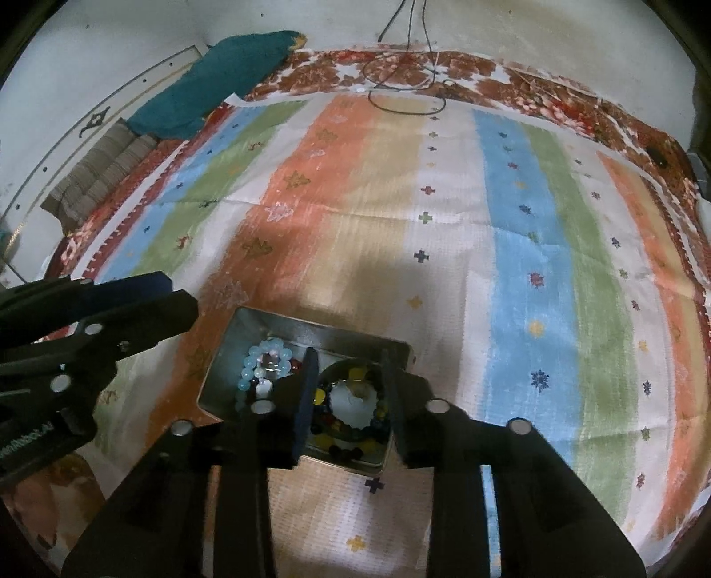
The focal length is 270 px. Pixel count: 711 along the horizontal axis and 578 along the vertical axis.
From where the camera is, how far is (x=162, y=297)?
8.8cm

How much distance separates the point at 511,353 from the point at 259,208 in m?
0.348

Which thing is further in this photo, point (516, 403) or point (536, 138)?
point (536, 138)

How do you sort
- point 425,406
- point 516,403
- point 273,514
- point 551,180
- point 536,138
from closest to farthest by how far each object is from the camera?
point 425,406 < point 273,514 < point 516,403 < point 551,180 < point 536,138

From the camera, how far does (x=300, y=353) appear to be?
0.237 metres

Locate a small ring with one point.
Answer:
(359, 389)

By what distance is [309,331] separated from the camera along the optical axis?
20.4cm

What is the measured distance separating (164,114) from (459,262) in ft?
2.816

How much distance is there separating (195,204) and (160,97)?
58.0 cm

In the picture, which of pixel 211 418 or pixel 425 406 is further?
pixel 211 418

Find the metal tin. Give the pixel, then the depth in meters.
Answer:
(231,351), 0.201 meters

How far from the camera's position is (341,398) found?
0.719ft

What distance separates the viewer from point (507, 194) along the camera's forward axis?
325 millimetres

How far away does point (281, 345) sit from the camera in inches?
9.16

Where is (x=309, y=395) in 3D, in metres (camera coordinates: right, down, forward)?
(-0.016, 0.035, 0.088)

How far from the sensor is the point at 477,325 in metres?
0.239

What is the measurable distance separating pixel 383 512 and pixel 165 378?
24.7cm

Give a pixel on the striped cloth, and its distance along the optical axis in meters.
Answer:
[525,249], 0.274 meters

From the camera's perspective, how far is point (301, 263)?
0.297 m

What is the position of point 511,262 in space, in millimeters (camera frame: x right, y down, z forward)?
(174, -33, 268)
